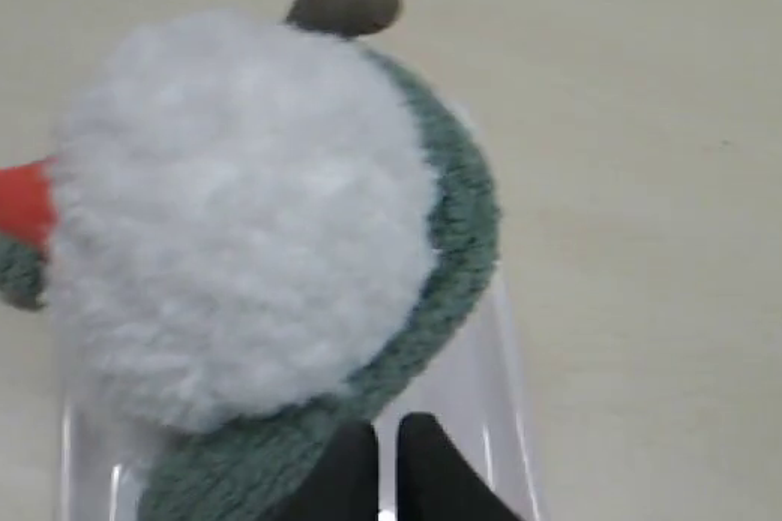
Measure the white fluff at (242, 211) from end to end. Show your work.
Physical size ≈ 9.6 cm
Edges: (240, 415), (245, 19)
Size in pixels = √((245 − 240)² + (415 − 19)²) = 396 px
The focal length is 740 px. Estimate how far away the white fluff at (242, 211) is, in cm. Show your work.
Depth = focal length × physical size / size in pixels = 740 × 9.6 / 396 = 17.9 cm
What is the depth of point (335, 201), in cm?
17.4
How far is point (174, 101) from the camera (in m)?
0.16
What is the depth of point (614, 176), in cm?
39.6
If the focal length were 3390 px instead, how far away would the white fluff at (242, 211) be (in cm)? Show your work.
Depth = focal length × physical size / size in pixels = 3390 × 9.6 / 396 = 82.2 cm
